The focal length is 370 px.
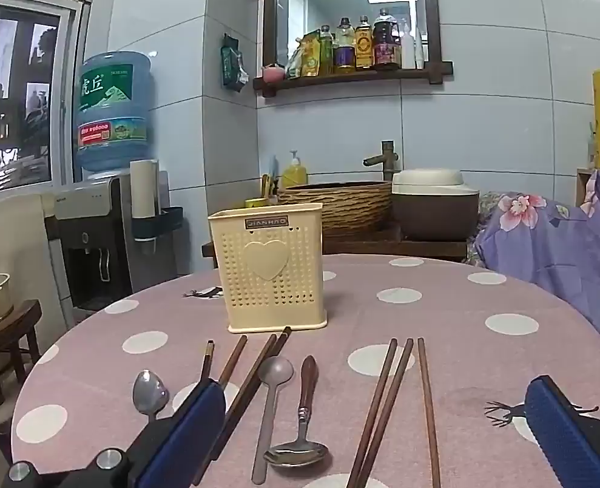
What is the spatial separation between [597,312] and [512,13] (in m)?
1.18

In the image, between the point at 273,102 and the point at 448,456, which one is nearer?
the point at 448,456

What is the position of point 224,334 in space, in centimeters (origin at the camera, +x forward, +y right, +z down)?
(49.5, -10.6, 12.0)

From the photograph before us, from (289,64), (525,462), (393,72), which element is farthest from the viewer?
(289,64)

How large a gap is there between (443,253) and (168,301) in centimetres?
68.1

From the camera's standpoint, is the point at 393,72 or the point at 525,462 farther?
the point at 393,72

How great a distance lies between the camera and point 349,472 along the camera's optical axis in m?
0.23

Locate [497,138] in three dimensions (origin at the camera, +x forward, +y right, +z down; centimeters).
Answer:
(123.3, 72.6, -41.7)

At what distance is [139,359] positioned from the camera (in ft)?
1.43

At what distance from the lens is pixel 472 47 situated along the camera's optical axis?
3.892 ft

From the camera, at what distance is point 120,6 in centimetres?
120.8

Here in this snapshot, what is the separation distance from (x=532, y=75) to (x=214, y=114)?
1.19m

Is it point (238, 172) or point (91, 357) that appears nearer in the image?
point (91, 357)

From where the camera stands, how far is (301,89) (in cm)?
144.8

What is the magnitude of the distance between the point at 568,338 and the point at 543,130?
3.778ft

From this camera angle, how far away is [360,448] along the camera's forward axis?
24.9 cm

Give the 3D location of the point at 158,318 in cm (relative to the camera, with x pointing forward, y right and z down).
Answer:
(57.1, -23.4, 11.6)

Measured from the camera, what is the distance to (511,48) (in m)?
1.13

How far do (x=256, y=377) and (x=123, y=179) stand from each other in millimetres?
891

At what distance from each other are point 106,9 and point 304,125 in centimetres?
105.2

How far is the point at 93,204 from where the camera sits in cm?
101.4

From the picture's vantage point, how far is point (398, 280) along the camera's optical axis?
25.48 inches

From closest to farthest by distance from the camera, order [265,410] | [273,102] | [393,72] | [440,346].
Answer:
[265,410]
[440,346]
[393,72]
[273,102]
